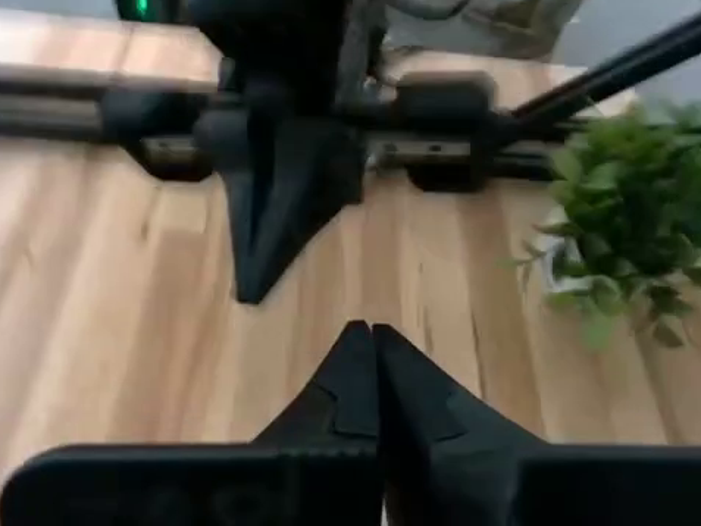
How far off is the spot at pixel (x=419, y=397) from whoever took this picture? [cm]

~7.1 centimetres

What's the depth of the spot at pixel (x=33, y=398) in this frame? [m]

~0.331 metres

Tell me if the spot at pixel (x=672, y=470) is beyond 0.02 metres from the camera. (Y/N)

Y

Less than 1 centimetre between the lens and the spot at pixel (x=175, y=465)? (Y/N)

N

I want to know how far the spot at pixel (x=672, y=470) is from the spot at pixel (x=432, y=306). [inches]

~15.1 inches

